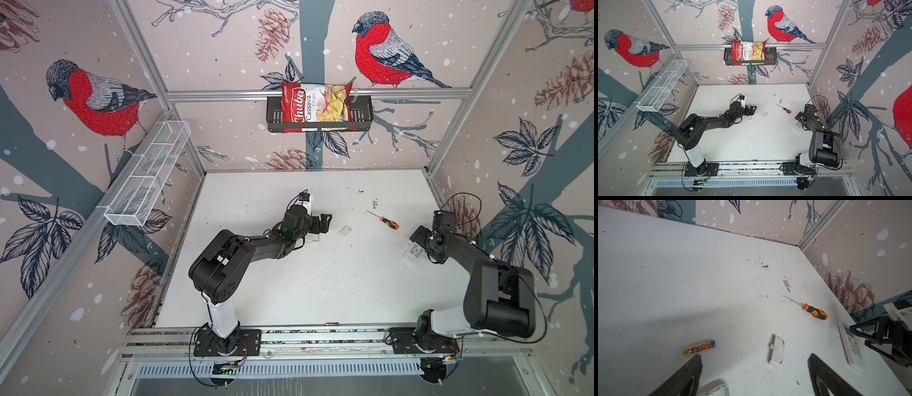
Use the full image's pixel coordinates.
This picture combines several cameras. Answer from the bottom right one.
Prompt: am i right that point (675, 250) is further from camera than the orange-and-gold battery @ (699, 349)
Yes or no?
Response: Yes.

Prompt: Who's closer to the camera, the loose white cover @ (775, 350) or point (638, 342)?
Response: Point (638, 342).

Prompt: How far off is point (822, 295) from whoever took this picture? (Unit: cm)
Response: 44.9 centimetres.

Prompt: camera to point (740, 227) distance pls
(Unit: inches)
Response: 16.6 inches.

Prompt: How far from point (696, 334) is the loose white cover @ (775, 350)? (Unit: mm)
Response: 146 millimetres.

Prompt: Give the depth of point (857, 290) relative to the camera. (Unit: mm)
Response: 496 millimetres.

